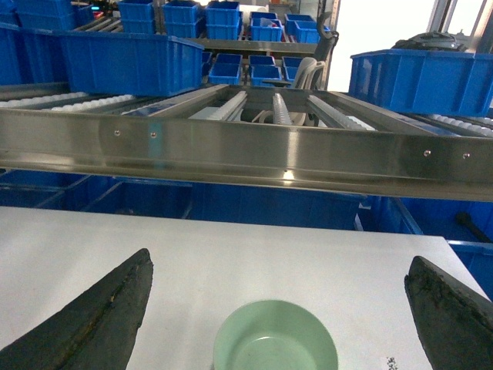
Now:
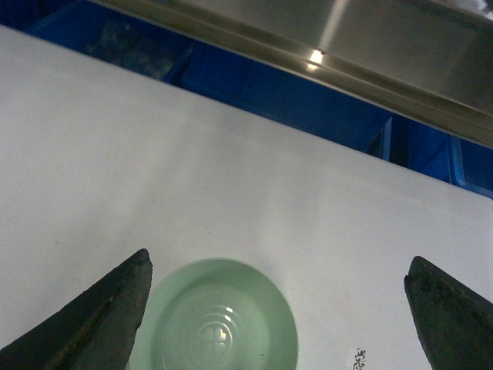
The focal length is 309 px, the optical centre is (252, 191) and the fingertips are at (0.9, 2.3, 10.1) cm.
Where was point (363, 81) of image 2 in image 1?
[325, 182]
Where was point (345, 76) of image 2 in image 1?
[312, 182]
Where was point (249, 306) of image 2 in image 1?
[291, 343]
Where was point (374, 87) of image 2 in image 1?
[334, 183]
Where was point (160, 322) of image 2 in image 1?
[227, 368]
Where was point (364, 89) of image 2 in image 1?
[326, 185]
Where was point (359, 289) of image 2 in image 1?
[370, 316]
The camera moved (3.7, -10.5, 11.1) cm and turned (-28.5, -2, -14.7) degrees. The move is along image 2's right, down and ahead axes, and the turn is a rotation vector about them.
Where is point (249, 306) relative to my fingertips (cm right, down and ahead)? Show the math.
Same point in image 1: (291, 343)
Lens distortion: small
Without the rotation = (291, 343) rotated by (28.5, 2, 14.7) degrees = (280, 186)
Shift in y = 186 - 306 = -120 px
Pixels from centre = 186 - 191 = -5 px
Depth = (focal length * move down - pixels from centre * move ahead) / shift = (309 * (-10.5) - (-5) * 11.1) / (-120) = (-3244.5 - (-55.5)) / (-120) = -3189 / (-120) = 26.6 cm
Right of the camera = (x - centre x) * depth / focal length = (249 - 252) * 26.6 / 309 = -0.3 cm
Down from the camera = (y - centre y) * depth / focal length = (306 - 191) * 26.6 / 309 = 9.9 cm
Offset = (right, down, depth) - fingertips = (-0.3, 9.9, 26.6) - (0.9, 2.3, 10.1) = (-1.2, 7.6, 16.5) cm
Between the fingers? no
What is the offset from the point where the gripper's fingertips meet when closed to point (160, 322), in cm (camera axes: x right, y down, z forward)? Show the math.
Same point in image 1: (227, 368)
Lens distortion: small
Without the rotation = (227, 368) rotated by (28.5, 2, 14.7) degrees = (220, 190)
Shift in y = 190 - 322 = -132 px
Pixels from centre = 190 - 191 = -1 px
Depth = (focal length * move down - pixels from centre * move ahead) / shift = (309 * (-10.5) - (-1) * 11.1) / (-132) = (-3244.5 - (-11.1)) / (-132) = -3233.4 / (-132) = 24.5 cm
Right of the camera = (x - centre x) * depth / focal length = (160 - 252) * 24.5 / 309 = -7.3 cm
Down from the camera = (y - centre y) * depth / focal length = (322 - 191) * 24.5 / 309 = 10.4 cm
Offset = (right, down, depth) - fingertips = (-7.3, 10.4, 24.5) - (0.9, 2.3, 10.1) = (-8.2, 8.1, 14.4) cm
Between the fingers? no
